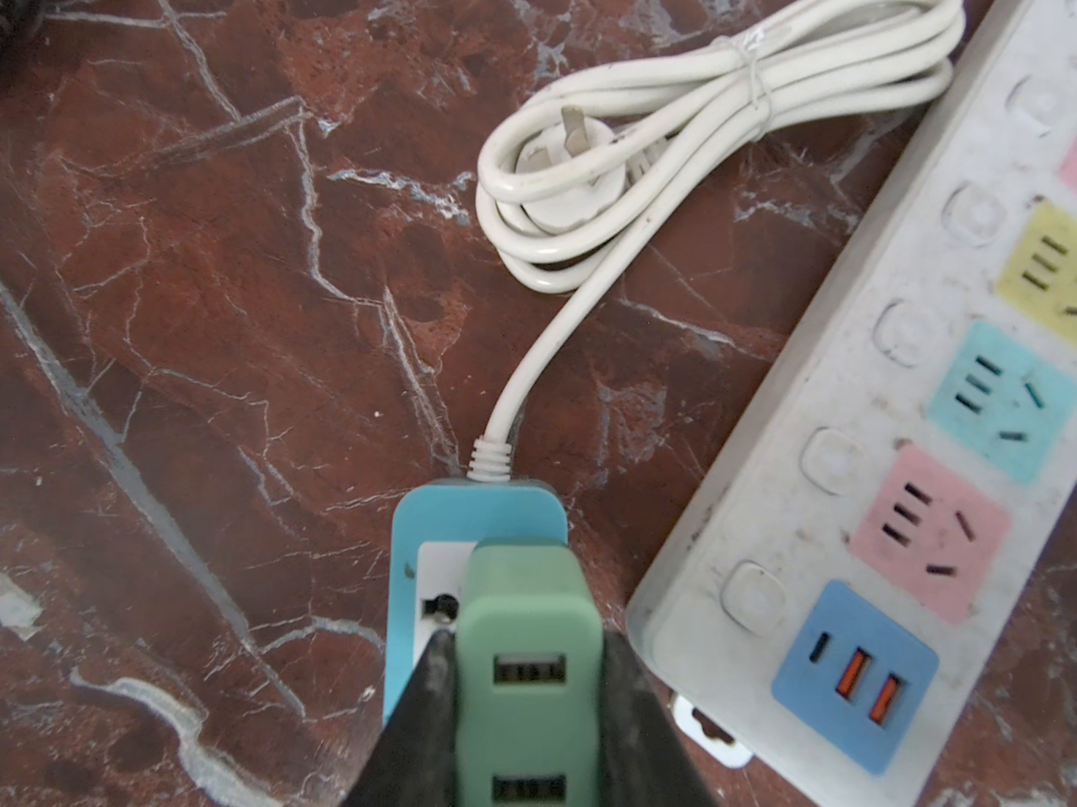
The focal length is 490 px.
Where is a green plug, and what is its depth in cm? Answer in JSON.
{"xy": [528, 619], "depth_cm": 8.4}
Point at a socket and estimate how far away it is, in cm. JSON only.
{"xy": [1068, 279], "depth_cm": 14.6}
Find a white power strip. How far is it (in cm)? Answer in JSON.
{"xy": [829, 589], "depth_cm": 13.4}
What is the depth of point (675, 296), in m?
0.178
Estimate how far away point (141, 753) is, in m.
0.158
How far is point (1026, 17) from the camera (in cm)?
15.9
